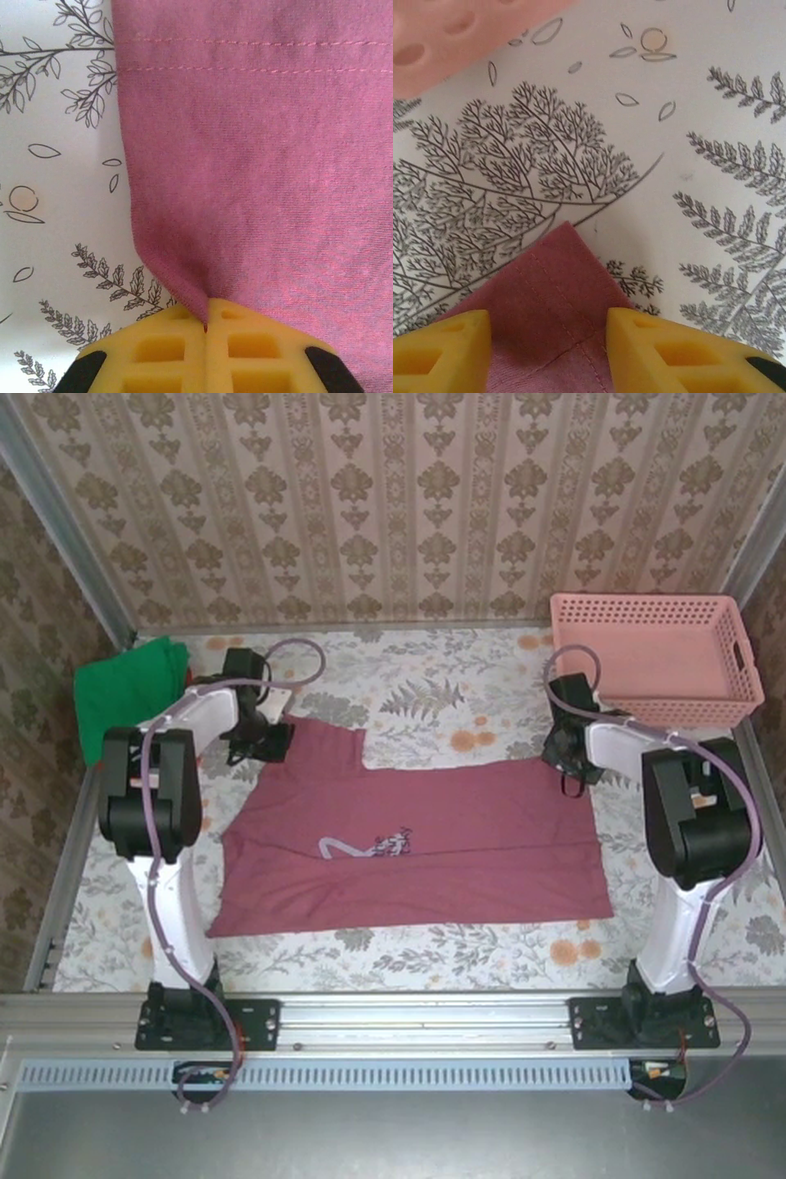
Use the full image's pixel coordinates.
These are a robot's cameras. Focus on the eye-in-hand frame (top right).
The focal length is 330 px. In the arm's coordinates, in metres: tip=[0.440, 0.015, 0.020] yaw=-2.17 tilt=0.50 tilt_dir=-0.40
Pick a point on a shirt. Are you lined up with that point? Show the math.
Shirt: at (555, 292)
Spot straight below the gripper: (550, 319)
Error right in the picture ≈ 0.002 m
Error up in the picture ≈ 0.008 m
Picture right, in the arm's axes = (cos(yaw), sin(yaw)) = (cos(-2.17), sin(-2.17)) = (-0.564, -0.826)
Picture up, in the arm's axes = (-sin(yaw), cos(yaw)) = (0.826, -0.564)
Move = error right · picture right + error up · picture up = 0.002 · (-0.564, -0.826) + 0.008 · (0.826, -0.564) = (0.005, -0.006) m
New position = tip + move = (0.440, 0.015) + (0.005, -0.006) = (0.445, 0.009) m
Length of the move = √(0.005² + (-0.006)²) = 0.008 m
Lined up (within 0.02 m)? 0.008 < 0.02, so yes
